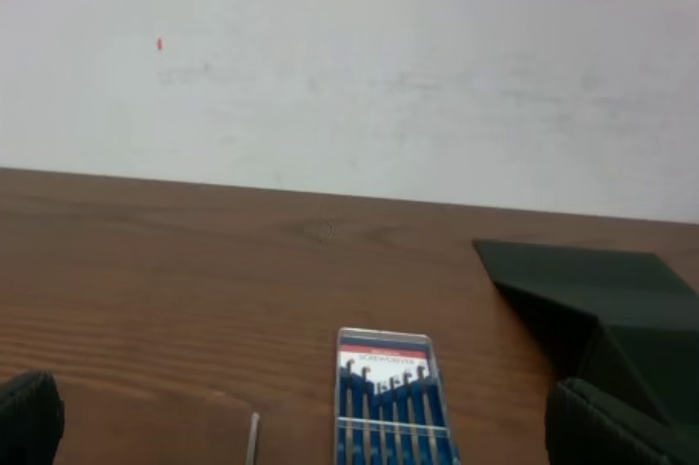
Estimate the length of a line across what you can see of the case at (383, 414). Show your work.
True size ≈ 7.1 cm
Opposite edges: (335, 414), (446, 414)
Apparent size = 446 - 335 = 111 px
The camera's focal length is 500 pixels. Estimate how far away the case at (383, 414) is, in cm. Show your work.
Distance = focal length × true size / apparent size = 500 × 7.1 / 111 = 32.0 cm
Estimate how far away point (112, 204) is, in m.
0.576
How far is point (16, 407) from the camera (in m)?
0.082
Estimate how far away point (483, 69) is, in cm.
54.7
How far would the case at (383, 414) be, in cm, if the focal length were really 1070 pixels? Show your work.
Distance = focal length × true size / apparent size = 1070 × 7.1 / 111 = 68.4 cm
